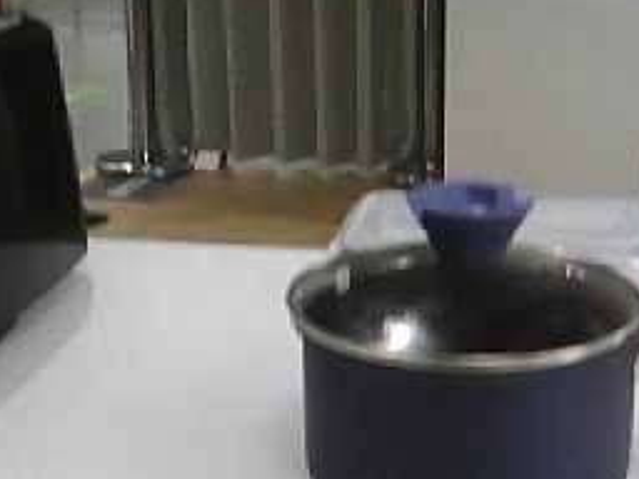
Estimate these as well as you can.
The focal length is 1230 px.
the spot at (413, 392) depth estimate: 52.2 centimetres
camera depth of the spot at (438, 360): 51.6 centimetres
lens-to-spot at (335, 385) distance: 55.0 centimetres
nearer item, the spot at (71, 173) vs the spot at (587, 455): the spot at (587, 455)
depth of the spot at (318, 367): 56.1 centimetres
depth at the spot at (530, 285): 59.4 centimetres
